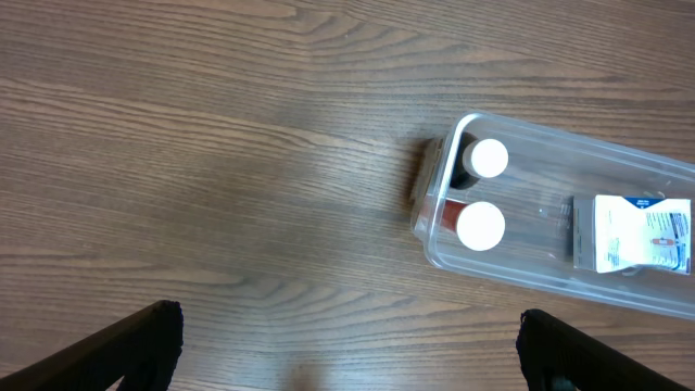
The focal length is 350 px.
Query: Robot, how far are your fingertips from the container located at (566, 166) in meters? Just the number.
Result: 0.397
Query: Horizontal alignment with the white cap located at (481, 218) requires moving which way, left or right?
Result: right
Query: Is the gripper going to be short of the white cap located at (481, 218) even after moving 0.3 m in the direction it points? Reply YES or NO.
Result: NO.
